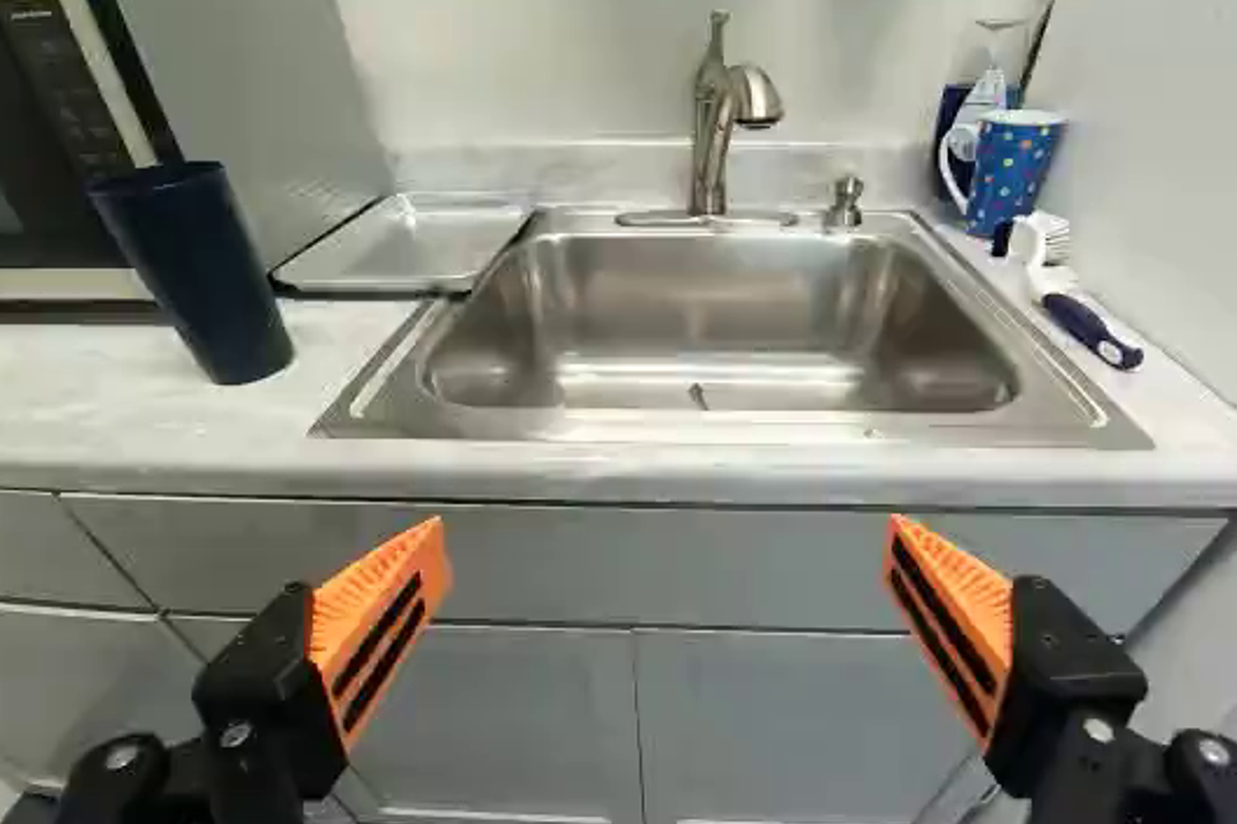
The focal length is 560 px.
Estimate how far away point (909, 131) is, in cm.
81.0
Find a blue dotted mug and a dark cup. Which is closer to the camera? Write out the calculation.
Blue dotted mug: at (1016, 138), depth: about 63.0 cm
Dark cup: at (176, 225), depth: about 39.1 cm
Depths: 39.1 < 63.0
Answer: dark cup
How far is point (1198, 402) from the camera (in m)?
0.430
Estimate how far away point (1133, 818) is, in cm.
10.0
